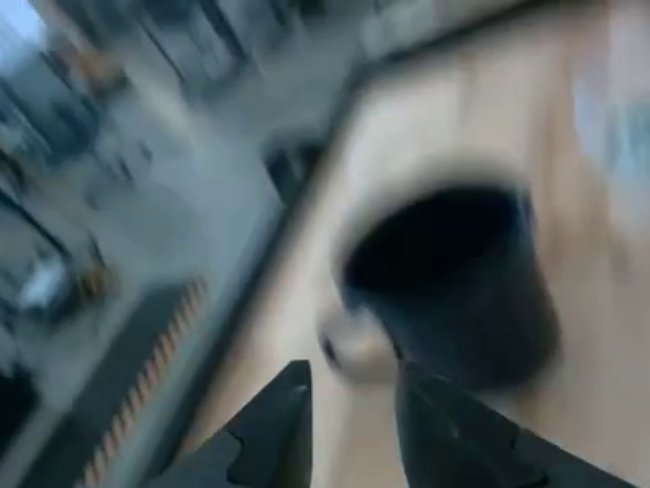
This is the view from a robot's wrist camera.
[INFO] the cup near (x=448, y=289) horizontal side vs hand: right
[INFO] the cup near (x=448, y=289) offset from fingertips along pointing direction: 11.3 cm
